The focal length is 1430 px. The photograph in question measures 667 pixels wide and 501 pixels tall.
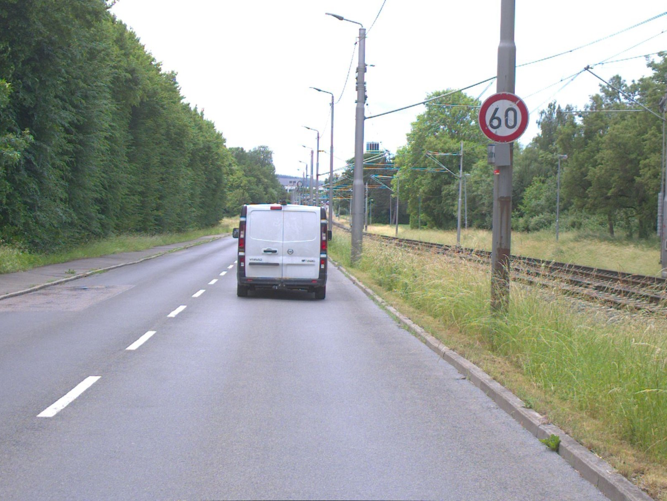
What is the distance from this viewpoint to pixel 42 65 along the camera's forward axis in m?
46.3

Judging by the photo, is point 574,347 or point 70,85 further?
point 70,85

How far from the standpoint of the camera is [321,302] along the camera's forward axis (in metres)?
28.6

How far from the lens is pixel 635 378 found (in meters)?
10.4

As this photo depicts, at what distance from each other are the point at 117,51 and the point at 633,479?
179ft

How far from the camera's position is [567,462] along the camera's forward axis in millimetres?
9345

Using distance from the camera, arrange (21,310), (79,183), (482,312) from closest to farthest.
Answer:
1. (482,312)
2. (21,310)
3. (79,183)

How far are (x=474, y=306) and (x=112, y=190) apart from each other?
5068 cm

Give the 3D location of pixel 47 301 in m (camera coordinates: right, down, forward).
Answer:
(-5.52, 0.97, 27.50)

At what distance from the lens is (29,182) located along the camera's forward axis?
45729mm

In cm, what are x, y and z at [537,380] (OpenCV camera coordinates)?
(195, 124, 1371)

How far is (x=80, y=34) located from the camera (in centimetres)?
4752

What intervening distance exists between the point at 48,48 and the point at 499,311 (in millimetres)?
33598

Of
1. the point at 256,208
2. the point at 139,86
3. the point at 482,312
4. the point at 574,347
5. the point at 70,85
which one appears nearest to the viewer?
the point at 574,347

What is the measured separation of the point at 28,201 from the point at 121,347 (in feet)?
93.8

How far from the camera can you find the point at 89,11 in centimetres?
4769

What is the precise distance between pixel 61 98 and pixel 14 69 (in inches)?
143

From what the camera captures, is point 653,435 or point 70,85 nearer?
point 653,435

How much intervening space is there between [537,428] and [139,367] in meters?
5.62

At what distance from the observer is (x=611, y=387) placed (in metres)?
11.2

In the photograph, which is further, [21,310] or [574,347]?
[21,310]

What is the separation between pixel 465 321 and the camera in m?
20.4

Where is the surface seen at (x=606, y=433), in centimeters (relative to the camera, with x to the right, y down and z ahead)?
(193, 129, 1016)
